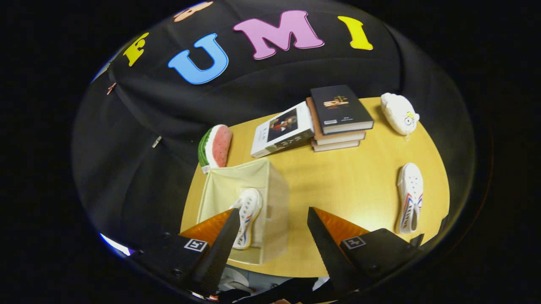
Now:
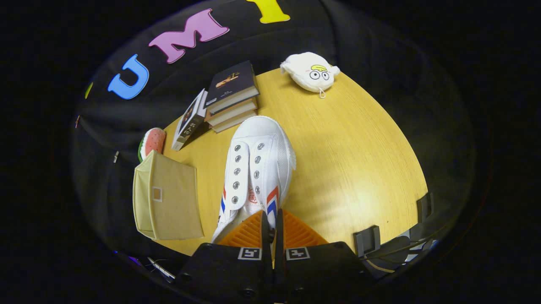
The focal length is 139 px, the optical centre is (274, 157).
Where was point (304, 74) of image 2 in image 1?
[400, 118]
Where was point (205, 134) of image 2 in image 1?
[298, 148]
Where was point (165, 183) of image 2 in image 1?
[273, 200]
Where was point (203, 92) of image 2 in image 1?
[304, 105]
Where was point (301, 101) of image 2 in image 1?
[391, 140]
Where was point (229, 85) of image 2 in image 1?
[342, 109]
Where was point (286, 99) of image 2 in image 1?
[379, 134]
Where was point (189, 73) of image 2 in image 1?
[275, 77]
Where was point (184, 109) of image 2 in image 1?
[256, 113]
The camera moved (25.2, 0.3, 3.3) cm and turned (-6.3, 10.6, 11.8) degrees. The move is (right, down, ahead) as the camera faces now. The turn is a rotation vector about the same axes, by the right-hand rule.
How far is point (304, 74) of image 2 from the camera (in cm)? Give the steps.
Same point in image 1: (400, 118)
Lens distortion: too large to triangulate
Depth ≈ 33.0 cm
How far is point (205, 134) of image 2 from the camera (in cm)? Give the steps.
Same point in image 1: (298, 148)
Lens distortion: too large to triangulate
Depth ≈ 49.5 cm
